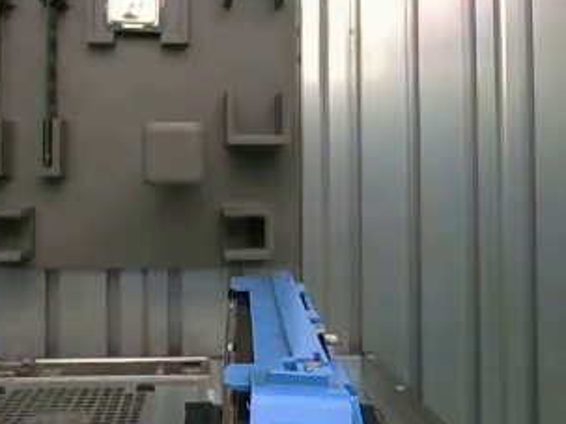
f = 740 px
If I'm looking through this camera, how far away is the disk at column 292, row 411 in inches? ~4.8 inches
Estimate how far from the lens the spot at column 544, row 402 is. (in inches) ~20.5 inches
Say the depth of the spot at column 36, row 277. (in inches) ~18.6 inches
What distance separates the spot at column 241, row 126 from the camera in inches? ~18.7 inches
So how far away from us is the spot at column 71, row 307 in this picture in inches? ~18.8 inches
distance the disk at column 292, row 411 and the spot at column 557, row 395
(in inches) ~17.7 inches
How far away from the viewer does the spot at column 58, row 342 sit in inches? ~18.8 inches
